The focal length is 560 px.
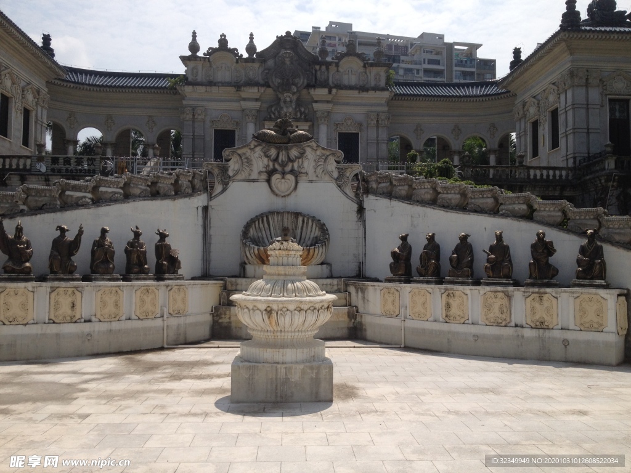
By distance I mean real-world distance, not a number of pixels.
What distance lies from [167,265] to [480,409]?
779cm

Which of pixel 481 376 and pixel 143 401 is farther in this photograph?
pixel 481 376

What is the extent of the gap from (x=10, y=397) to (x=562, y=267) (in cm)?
1039

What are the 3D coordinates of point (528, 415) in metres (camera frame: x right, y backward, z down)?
(2.59, -6.85, 2.18)

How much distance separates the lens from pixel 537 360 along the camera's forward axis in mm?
10688

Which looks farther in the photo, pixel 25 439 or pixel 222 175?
pixel 222 175

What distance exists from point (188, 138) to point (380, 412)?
24.9m

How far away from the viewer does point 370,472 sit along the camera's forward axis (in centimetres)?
504

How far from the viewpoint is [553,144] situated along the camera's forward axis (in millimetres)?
26672

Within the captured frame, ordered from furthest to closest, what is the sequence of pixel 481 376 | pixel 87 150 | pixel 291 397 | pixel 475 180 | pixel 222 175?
1. pixel 87 150
2. pixel 475 180
3. pixel 222 175
4. pixel 481 376
5. pixel 291 397

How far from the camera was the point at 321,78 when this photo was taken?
29.3m

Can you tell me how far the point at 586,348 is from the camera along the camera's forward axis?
10.4 m

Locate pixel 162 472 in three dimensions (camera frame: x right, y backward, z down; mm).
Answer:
(-1359, -4988, 2091)

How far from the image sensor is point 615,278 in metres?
11.0

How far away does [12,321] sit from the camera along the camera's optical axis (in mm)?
10336

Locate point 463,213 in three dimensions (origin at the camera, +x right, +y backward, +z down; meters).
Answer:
(3.48, -13.25, -0.54)

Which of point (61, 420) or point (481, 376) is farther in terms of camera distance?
point (481, 376)

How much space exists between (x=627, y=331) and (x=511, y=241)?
9.83ft

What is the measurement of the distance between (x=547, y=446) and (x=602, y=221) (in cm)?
723

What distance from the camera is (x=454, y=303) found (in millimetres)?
11594

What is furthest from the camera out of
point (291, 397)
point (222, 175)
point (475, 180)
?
point (475, 180)

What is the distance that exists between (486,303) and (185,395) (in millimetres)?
6382

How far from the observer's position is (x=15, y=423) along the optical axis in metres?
6.32
